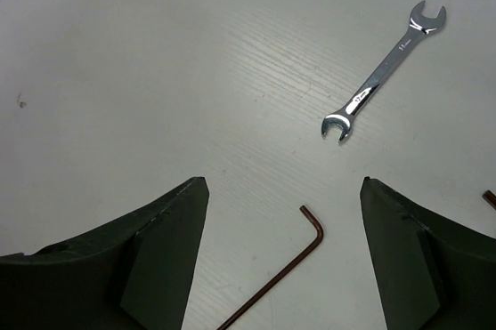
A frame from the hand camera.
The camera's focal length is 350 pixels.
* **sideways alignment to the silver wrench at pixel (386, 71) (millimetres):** right by 87
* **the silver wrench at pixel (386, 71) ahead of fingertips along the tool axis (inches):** 6
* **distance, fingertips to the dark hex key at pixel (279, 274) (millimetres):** 154
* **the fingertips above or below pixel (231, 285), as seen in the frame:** above
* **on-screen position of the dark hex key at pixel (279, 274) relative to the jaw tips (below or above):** below
